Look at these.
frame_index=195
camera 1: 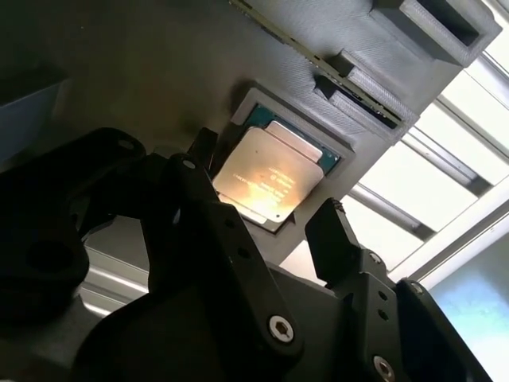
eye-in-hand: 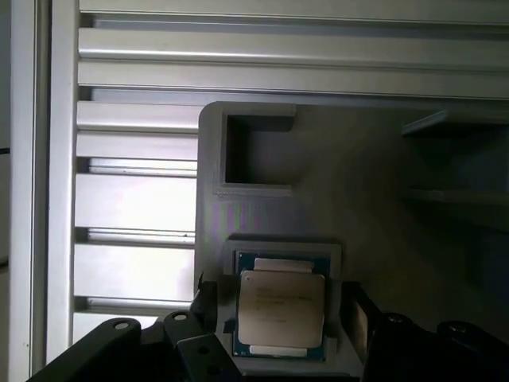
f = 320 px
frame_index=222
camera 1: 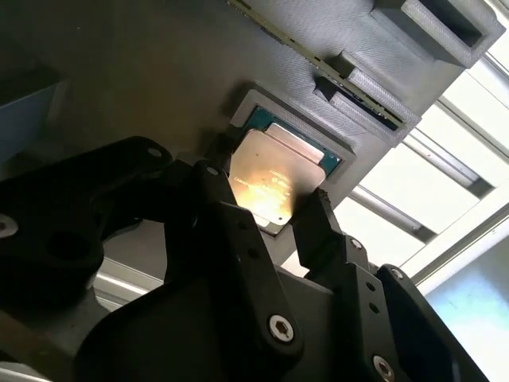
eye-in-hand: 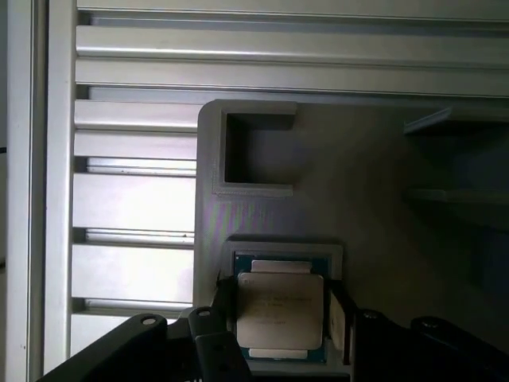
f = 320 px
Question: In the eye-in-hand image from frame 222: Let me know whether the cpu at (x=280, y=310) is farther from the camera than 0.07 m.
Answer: Yes.

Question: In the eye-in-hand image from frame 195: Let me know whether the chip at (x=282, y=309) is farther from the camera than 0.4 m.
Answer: No.

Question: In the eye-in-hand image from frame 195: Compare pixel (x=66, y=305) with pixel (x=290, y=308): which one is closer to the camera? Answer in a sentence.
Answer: I'd say pixel (x=290, y=308).

